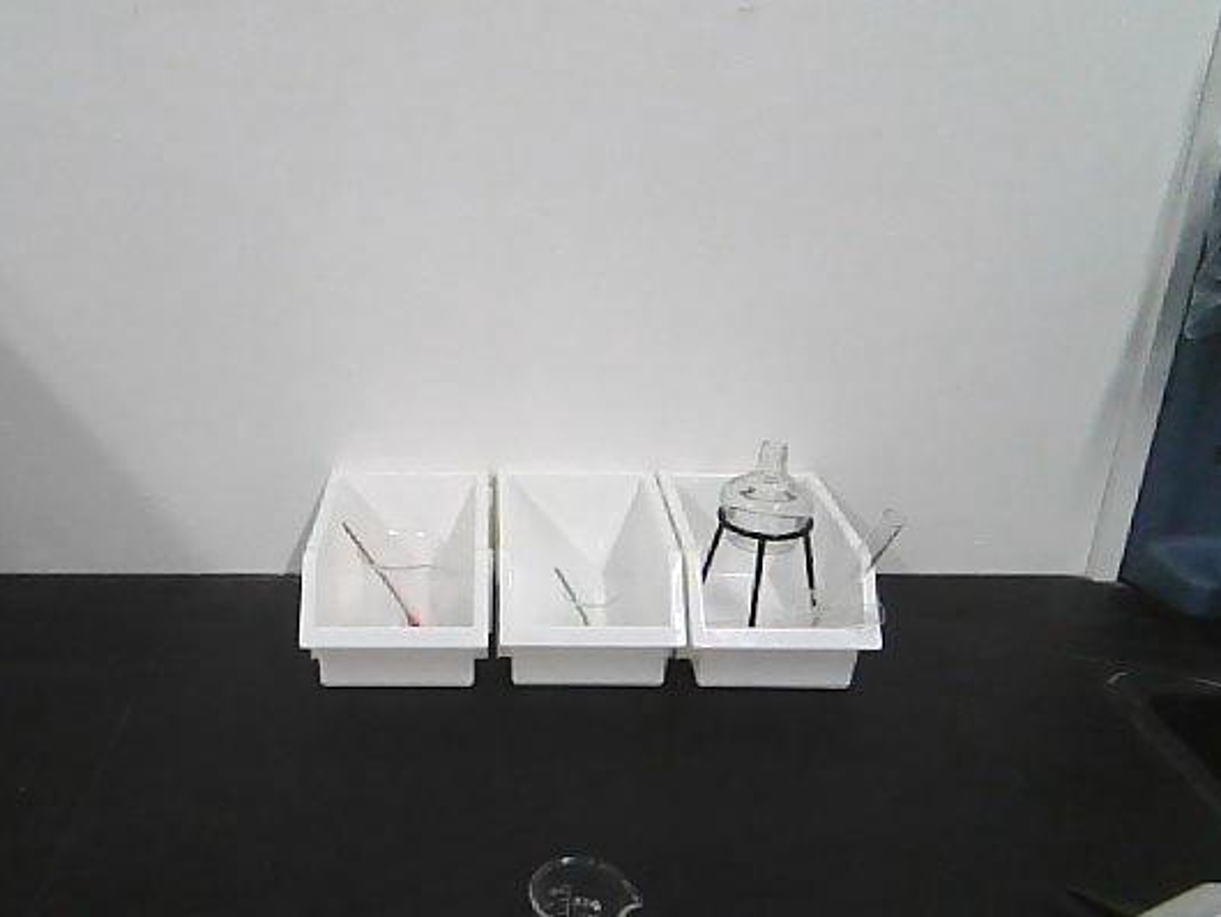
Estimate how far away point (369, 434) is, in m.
1.093
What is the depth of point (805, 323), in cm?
104.7
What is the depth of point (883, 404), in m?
1.083
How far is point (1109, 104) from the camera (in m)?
0.968
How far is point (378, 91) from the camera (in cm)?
96.8
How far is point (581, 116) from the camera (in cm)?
97.5
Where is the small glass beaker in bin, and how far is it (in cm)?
(402, 551), 111.7 cm
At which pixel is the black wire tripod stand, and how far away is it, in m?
(795, 533), 1.047 m
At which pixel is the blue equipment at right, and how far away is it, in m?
(1180, 554), 1.090 m
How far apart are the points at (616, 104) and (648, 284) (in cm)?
15.7
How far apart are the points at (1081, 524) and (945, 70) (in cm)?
46.1
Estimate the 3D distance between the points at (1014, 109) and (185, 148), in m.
0.720
